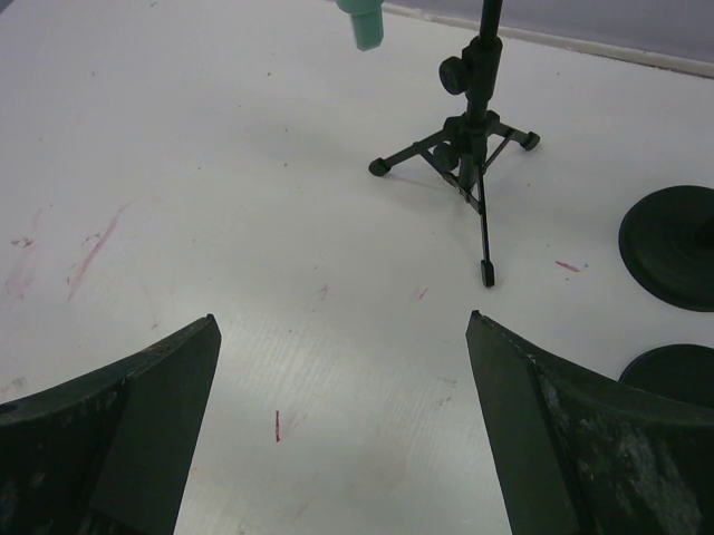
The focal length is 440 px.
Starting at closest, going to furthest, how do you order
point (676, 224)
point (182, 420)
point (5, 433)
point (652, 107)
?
point (5, 433) → point (182, 420) → point (676, 224) → point (652, 107)

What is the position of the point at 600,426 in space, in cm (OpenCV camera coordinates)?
(3.8, 2.5, 6.9)

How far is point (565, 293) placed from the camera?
359mm

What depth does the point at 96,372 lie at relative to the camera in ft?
0.320

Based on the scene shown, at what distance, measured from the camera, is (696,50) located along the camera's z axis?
1.432 ft

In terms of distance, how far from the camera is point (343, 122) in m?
0.460

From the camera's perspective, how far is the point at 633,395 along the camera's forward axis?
0.081 meters

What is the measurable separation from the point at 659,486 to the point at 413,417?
0.292 meters

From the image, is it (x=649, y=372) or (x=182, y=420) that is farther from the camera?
(x=649, y=372)

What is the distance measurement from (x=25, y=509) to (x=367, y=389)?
29.6cm

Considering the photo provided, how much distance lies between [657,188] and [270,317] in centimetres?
36.2

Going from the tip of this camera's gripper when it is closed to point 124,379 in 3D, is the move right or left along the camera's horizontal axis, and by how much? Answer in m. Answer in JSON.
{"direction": "left", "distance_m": 0.044}

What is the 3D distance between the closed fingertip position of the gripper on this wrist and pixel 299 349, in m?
0.229

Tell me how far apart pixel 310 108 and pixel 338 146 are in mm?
63

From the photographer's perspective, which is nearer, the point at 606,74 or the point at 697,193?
the point at 697,193

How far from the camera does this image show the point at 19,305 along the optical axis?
42.1cm

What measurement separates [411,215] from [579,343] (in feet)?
0.583

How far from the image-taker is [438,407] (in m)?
0.337

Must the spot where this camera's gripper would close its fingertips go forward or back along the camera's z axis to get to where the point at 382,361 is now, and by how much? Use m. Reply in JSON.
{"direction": "forward", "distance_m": 0.207}

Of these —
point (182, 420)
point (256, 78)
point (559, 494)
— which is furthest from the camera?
point (256, 78)

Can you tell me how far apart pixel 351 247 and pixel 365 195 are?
5.7cm

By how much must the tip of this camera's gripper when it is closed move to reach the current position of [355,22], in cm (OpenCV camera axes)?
(0.3, -17.5, 12.4)

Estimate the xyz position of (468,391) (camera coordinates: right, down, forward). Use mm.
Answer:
(84, 95, 339)

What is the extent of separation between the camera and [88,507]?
78 mm

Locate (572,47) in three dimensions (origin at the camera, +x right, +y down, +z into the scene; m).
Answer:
(0.230, -0.241, 0.468)

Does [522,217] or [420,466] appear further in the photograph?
[522,217]

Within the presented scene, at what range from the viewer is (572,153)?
411mm
